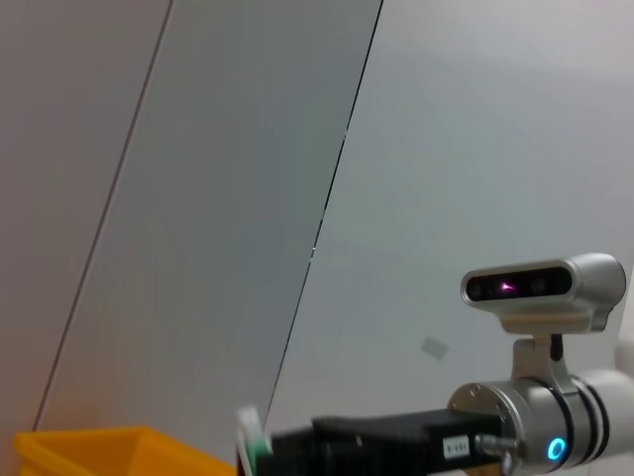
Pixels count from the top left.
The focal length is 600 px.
**Depth comparison between the point at x=179, y=334 and the trash can at x=89, y=452: which is farther?**
I think the point at x=179, y=334.

**Tell me the distance between the camera and the point at x=350, y=191. Measure in cm.**
It's roughly 85cm from the lens.

**Need depth of the point at x=25, y=272 from the camera. Measure in cm.**
43cm, roughly.

**What's the spatial distance between the trash can at x=89, y=452 and the point at x=25, y=272, in cm?**
17cm

